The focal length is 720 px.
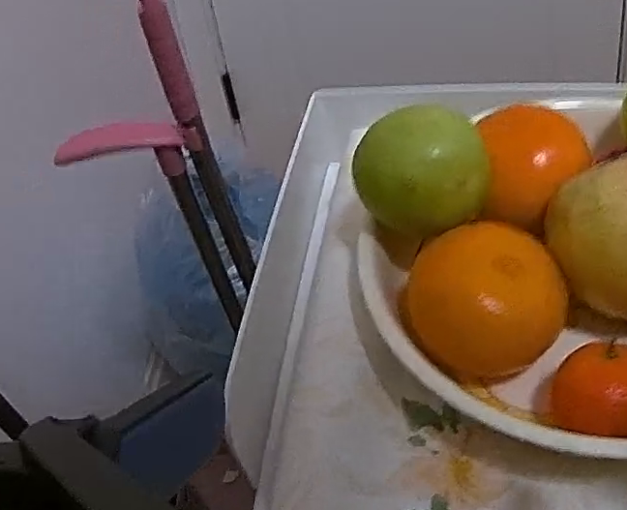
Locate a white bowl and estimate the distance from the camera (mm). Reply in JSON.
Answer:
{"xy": [385, 316], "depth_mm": 255}

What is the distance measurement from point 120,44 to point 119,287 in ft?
1.249

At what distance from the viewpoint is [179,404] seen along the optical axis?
134mm

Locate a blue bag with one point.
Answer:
(192,258)

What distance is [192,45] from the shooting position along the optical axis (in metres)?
1.341

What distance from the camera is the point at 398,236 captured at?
284 millimetres

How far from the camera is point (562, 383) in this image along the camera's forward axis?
0.747ft

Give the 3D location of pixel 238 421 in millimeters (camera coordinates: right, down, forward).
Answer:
(-27, 56, 241)

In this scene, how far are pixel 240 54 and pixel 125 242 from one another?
1.485ft

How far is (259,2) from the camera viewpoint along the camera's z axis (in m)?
1.271

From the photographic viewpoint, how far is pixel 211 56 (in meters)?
1.360

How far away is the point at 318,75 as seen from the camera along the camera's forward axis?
1362 mm

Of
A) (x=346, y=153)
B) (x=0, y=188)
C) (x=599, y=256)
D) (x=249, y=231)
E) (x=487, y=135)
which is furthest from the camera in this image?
(x=249, y=231)

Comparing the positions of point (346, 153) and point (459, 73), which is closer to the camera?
point (346, 153)

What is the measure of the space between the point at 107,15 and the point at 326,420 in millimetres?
953

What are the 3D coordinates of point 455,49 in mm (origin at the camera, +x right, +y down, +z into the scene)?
(255, -378, 1275)

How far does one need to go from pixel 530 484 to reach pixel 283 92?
1.243 m

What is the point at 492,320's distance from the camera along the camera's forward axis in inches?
9.37

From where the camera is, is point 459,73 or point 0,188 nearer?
point 0,188
